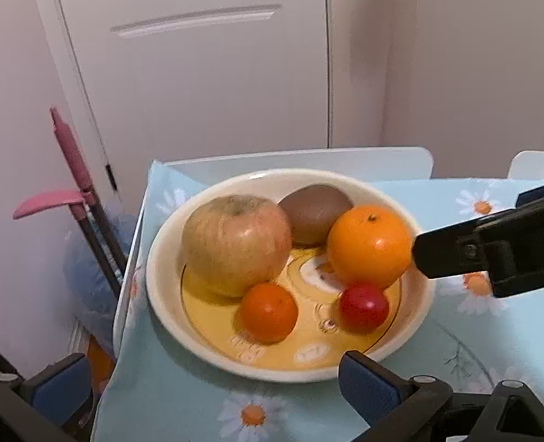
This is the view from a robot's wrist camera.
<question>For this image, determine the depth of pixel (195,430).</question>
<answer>about 21.4cm</answer>
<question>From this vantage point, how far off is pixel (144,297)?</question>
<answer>about 25.6cm</answer>
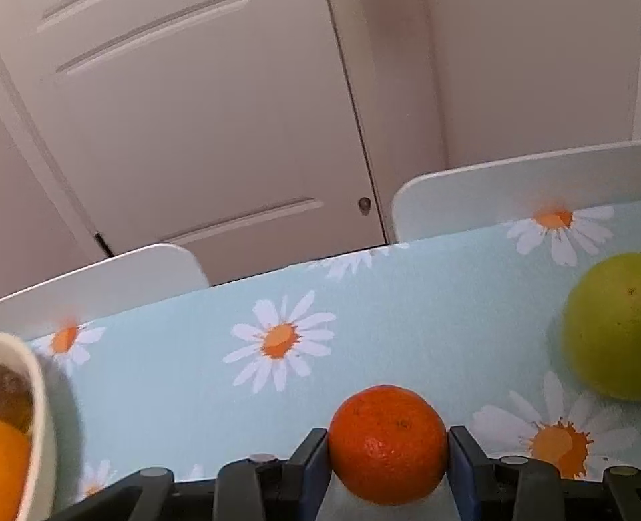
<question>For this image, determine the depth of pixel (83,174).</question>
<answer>about 119.2cm</answer>
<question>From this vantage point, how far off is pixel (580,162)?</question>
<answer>about 22.6cm</answer>
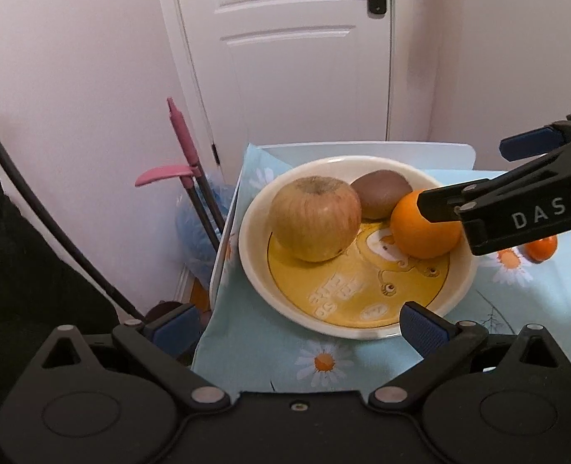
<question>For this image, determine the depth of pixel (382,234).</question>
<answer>about 28.0cm</answer>
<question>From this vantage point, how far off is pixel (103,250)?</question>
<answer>about 70.8cm</answer>
